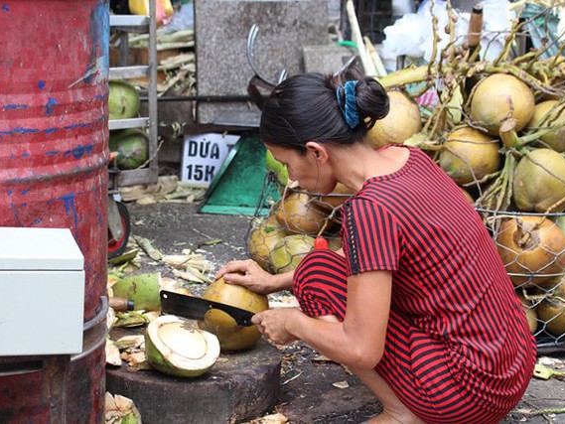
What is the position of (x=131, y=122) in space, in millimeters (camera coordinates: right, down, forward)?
(-848, -502, 4689)

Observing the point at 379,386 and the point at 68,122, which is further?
the point at 379,386

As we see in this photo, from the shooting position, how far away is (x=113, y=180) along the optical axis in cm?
454

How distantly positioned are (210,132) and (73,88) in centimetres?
411

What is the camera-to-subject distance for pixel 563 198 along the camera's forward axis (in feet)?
11.3

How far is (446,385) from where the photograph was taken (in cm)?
247

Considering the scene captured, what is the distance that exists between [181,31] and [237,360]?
160 inches

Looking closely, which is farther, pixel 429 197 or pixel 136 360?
pixel 136 360

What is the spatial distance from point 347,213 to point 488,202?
4.44 feet

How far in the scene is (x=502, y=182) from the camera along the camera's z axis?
3.52 m

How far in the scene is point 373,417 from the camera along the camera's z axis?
273 centimetres

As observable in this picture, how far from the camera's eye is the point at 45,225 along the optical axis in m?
2.18

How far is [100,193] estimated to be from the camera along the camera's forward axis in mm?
2362

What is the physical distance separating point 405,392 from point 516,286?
1138 mm

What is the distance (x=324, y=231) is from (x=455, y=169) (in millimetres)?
679

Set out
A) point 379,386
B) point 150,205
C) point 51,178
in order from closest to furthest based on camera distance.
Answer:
point 51,178
point 379,386
point 150,205

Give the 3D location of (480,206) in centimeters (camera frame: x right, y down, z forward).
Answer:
(82, -2, 348)

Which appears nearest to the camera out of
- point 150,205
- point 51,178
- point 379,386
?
point 51,178

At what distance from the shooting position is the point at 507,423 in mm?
3012

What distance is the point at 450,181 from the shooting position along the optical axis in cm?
263

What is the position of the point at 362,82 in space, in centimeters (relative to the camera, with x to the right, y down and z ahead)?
(23, -36, 236)

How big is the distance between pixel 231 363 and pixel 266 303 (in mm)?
250
